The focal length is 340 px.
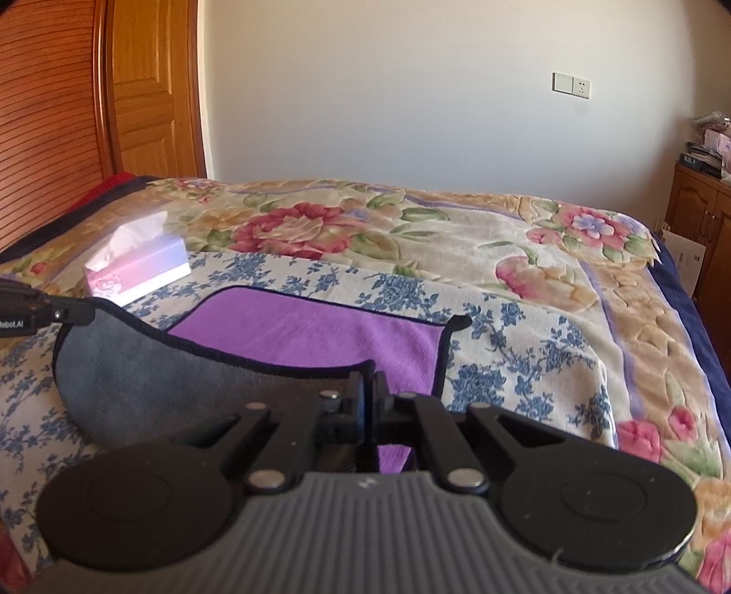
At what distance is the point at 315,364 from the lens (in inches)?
11.26

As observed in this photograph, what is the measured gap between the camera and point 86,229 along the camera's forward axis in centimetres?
59.3

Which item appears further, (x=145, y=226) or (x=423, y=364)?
(x=145, y=226)

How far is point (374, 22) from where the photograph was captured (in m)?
1.123

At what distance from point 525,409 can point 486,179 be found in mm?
1343

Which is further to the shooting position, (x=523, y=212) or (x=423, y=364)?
(x=523, y=212)

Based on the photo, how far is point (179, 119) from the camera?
1455 millimetres

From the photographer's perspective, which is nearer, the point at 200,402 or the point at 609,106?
the point at 200,402

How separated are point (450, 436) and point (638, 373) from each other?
36.1cm

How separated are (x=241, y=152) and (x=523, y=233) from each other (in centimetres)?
165.1

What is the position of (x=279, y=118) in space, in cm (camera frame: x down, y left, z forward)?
(-92.9, 45.5, 151.7)

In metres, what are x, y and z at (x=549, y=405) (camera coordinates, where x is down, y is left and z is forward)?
(0.088, -0.150, 0.243)

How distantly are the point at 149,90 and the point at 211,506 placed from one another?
1.918m

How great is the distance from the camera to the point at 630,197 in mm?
1132

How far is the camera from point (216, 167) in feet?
5.893

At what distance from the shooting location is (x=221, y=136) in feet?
5.488

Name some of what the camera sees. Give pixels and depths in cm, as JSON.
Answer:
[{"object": "wooden door", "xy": [137, 92], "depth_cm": 113.1}]

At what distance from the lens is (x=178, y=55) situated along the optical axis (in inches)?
49.68
